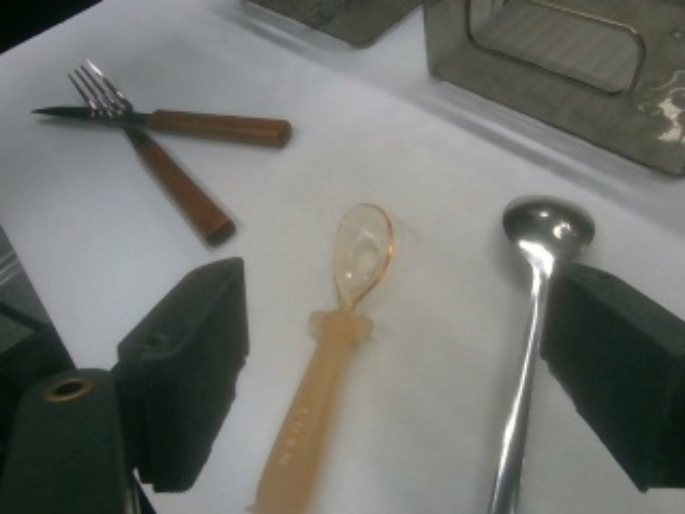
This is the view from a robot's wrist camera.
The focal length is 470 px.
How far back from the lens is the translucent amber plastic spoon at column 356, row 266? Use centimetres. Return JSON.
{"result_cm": 21.2}
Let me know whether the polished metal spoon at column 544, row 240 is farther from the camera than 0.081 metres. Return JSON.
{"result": true}
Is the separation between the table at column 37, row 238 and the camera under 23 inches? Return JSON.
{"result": true}
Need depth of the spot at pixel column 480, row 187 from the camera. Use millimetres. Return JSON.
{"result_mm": 222}
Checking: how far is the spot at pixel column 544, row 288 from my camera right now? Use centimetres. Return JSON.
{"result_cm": 18.5}
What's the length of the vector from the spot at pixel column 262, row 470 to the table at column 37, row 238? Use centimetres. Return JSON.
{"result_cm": 19.6}
